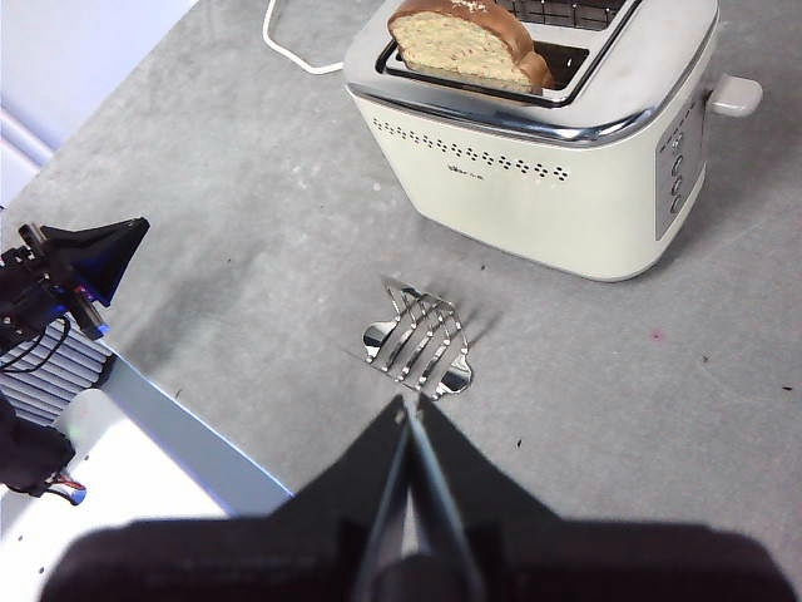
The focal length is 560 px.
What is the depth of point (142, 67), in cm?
91.9
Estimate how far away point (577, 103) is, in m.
0.33
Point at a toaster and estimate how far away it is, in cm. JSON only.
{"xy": [578, 176], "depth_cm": 34.7}
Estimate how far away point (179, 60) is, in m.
0.89
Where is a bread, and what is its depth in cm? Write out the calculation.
Position in the image: (466, 40)
Opposite edges: (388, 23), (534, 52)
Size in pixels = sqrt((534 - 388)^2 + (52 - 23)^2) = 149 px
Physical size: about 10.1 cm
Depth = focal length * physical size / size in pixels = 560 * 10.1 / 149 = 38.0 cm
